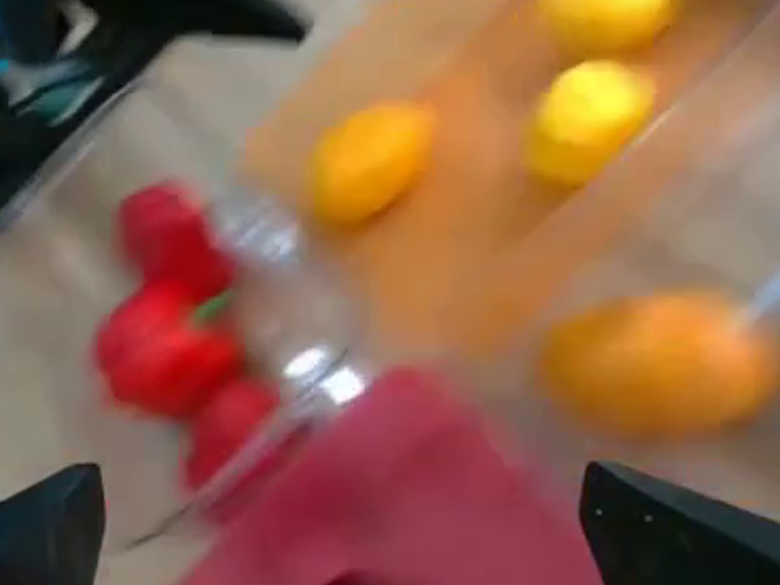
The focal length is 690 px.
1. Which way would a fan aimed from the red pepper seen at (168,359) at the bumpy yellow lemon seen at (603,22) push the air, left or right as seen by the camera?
right
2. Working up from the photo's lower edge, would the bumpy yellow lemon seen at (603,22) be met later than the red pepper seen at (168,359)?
yes
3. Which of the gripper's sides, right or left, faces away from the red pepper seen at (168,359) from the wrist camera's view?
right
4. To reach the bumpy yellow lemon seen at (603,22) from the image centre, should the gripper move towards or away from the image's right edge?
towards
